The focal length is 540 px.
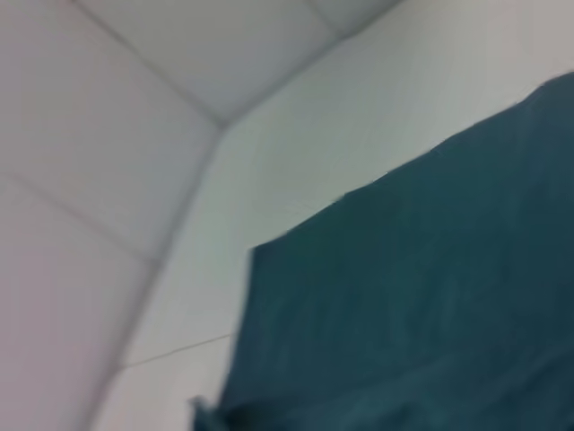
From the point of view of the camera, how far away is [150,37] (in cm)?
107.3

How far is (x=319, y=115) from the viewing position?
881 millimetres

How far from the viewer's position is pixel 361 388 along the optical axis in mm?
447

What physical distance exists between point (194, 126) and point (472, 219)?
0.827 metres

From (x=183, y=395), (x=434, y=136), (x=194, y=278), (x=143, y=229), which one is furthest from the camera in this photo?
(x=143, y=229)

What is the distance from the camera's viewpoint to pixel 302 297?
1.958ft

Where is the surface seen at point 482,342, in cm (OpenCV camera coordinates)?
(13.4, 8.8, 38.4)

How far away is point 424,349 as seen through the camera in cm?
42.0

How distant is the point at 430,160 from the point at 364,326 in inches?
7.55

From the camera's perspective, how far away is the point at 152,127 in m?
1.108

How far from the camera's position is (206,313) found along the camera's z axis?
2.538 feet

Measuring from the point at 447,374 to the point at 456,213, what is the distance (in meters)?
0.156

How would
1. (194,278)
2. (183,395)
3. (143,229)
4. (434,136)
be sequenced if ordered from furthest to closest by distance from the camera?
1. (143,229)
2. (194,278)
3. (183,395)
4. (434,136)

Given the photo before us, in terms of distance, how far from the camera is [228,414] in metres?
0.569

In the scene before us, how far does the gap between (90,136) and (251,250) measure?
1.454 ft

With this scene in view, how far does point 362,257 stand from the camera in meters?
0.556

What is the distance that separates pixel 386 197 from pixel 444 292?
0.556 ft

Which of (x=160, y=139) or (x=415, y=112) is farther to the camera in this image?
(x=160, y=139)

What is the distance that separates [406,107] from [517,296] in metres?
0.349

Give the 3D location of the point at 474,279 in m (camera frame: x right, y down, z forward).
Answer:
(0.142, 0.048, 0.424)

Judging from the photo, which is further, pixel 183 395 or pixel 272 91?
pixel 272 91

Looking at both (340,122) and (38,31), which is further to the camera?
(38,31)

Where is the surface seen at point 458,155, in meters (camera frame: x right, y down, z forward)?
(0.162, -0.060, 0.532)
